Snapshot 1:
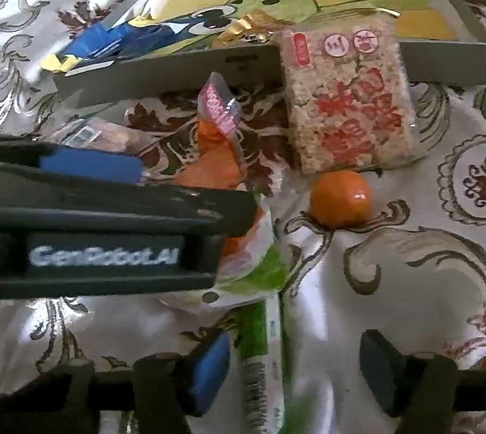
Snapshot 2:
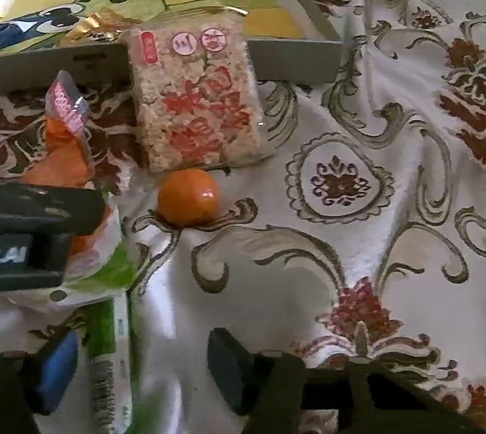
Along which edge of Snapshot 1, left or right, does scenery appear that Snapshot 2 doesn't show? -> left
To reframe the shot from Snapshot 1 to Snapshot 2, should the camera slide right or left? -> right
